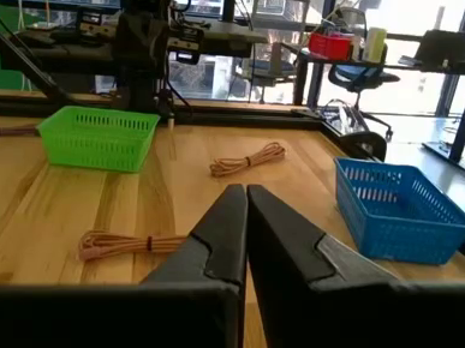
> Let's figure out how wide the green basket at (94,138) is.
about 0.148 meters
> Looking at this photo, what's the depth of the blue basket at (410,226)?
about 0.382 meters
